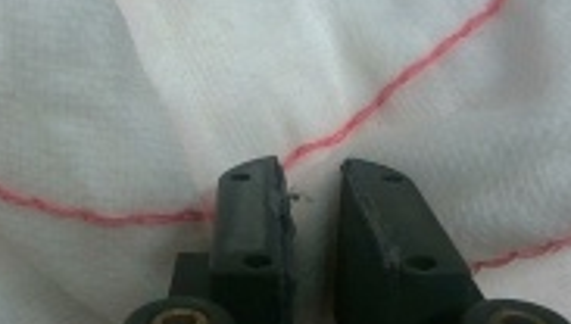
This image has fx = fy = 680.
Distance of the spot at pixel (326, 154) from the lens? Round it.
0.10 m
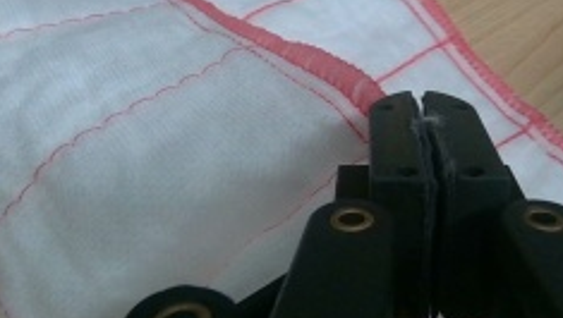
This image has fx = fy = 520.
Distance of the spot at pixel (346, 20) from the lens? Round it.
0.20 m
